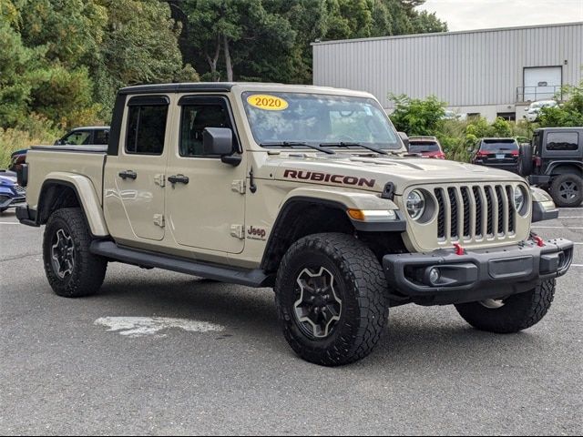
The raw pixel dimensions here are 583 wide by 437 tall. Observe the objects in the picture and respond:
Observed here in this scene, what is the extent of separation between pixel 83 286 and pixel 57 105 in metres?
28.3

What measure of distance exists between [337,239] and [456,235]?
0.80 meters

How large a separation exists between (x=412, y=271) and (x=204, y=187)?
6.72 feet

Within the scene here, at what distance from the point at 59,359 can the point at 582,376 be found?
3486 millimetres

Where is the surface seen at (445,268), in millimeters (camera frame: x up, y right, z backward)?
(-312, 971, -5312)

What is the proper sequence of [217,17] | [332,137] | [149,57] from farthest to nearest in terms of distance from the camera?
[217,17], [149,57], [332,137]

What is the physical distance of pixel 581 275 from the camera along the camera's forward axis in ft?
30.8

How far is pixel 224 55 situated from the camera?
2525 inches

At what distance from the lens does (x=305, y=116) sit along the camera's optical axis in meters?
6.85

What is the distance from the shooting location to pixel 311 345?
5594 mm

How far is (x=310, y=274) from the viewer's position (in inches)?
223

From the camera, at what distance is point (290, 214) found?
5941 millimetres

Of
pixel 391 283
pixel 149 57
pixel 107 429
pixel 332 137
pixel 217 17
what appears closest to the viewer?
pixel 107 429

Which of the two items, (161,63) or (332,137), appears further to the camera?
(161,63)

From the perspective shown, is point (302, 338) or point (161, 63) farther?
point (161, 63)

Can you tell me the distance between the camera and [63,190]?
8.48m

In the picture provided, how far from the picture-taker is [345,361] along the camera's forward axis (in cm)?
545

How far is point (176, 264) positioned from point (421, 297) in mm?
2311

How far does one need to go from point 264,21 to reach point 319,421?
5704cm

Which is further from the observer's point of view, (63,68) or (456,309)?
(63,68)

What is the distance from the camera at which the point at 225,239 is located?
6.47 meters

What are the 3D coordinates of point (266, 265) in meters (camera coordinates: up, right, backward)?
(-0.34, -0.18, -6.14)

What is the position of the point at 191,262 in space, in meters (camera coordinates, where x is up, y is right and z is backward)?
(-0.36, -0.81, -6.84)
